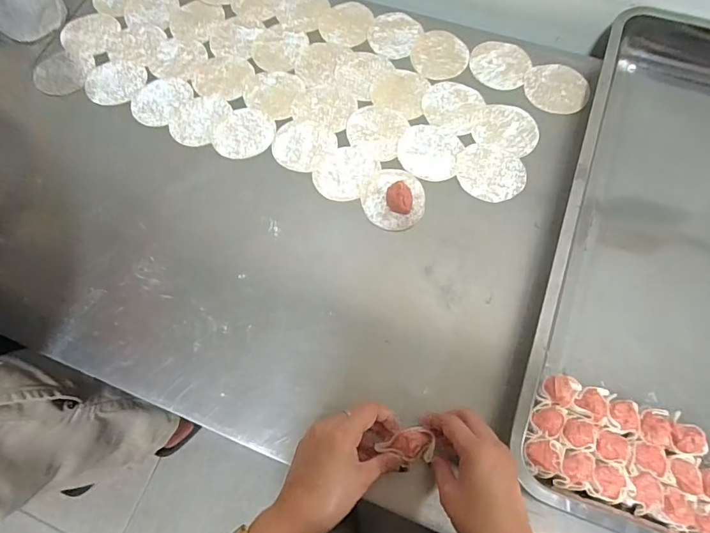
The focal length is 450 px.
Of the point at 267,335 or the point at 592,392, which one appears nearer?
the point at 592,392

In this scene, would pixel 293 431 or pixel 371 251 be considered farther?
pixel 371 251

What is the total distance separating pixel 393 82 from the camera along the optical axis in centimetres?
59.4

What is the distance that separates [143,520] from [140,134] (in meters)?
0.981

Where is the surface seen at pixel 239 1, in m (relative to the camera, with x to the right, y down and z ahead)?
(-0.169, -0.385, 0.652)

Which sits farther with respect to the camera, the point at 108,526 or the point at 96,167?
the point at 108,526

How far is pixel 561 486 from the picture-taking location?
0.401 m

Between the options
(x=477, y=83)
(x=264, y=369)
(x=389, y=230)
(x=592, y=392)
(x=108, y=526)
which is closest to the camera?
(x=592, y=392)

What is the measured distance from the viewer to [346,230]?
0.524m

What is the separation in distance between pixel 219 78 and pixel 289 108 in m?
0.111

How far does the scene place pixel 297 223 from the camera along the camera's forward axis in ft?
1.739

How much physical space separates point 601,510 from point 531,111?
447 mm

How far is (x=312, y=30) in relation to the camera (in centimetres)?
63.0

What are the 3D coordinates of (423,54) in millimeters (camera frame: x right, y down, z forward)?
(93, -289, 610)

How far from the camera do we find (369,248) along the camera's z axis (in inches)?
20.29

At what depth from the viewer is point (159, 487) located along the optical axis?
1.122 meters

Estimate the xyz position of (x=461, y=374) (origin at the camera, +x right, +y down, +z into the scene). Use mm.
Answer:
(110, 111, 462)

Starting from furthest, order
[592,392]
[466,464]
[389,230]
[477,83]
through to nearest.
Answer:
[477,83], [389,230], [592,392], [466,464]

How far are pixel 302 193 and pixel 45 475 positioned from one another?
0.532 m

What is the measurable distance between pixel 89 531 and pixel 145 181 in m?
1.019

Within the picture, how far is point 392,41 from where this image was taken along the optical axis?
2.027 feet

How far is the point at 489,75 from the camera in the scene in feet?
1.935
